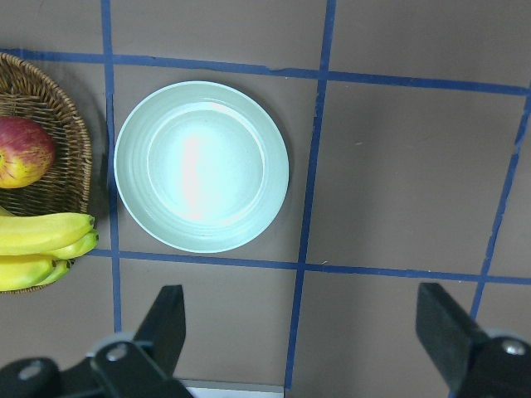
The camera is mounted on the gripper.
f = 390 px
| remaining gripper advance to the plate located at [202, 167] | 0.303 metres |
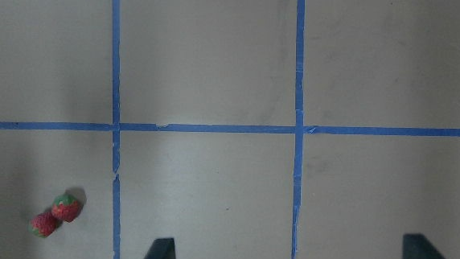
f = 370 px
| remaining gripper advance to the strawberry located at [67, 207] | 0.308 metres |
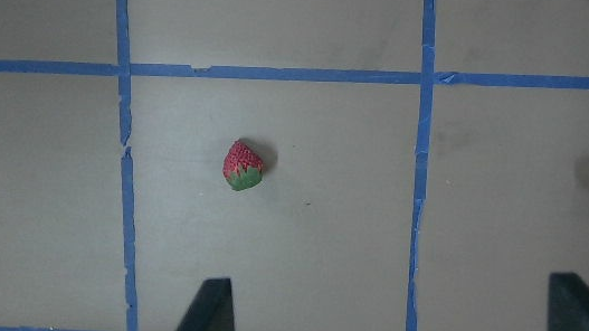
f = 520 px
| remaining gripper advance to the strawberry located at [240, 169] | 0.236 metres |
